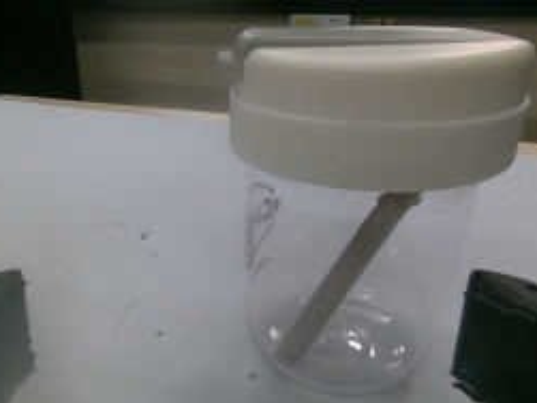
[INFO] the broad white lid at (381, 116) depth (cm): 10.6
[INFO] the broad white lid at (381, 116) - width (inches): 1.3
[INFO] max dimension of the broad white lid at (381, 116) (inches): 2.9
